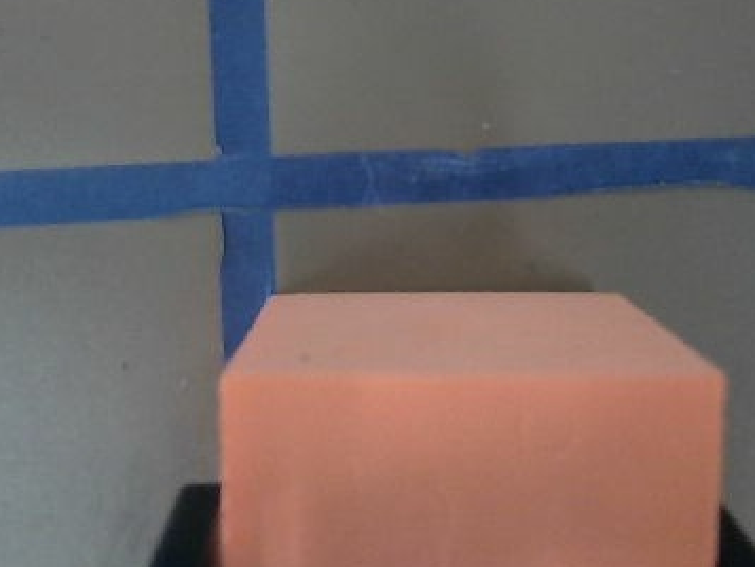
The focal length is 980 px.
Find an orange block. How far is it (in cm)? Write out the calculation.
Position in the image: (472, 479)
Endpoints: (223, 486), (720, 486)
Span in the image = 720 - 223 = 497 px
Real span ≈ 6.1 cm
Distance from the camera = focal length × real span / span in the image = 980 × 6.1 / 497 = 12.0 cm
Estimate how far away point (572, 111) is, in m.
0.18
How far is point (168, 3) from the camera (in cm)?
17.7
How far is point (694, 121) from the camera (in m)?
0.18
